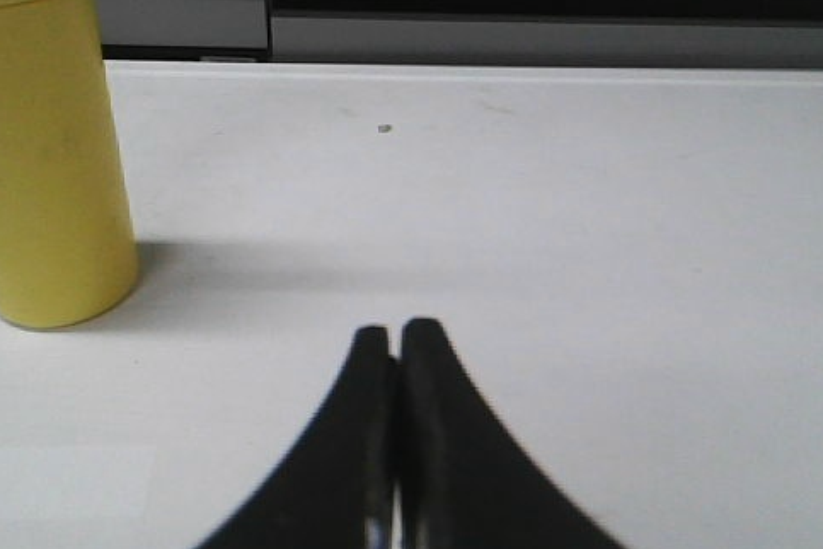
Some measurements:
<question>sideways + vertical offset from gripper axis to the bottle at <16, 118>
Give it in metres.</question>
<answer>0.138m to the left, then 0.020m down</answer>
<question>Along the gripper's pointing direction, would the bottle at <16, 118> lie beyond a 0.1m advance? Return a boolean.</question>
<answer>true</answer>
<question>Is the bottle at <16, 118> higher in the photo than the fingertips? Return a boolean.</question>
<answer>true</answer>
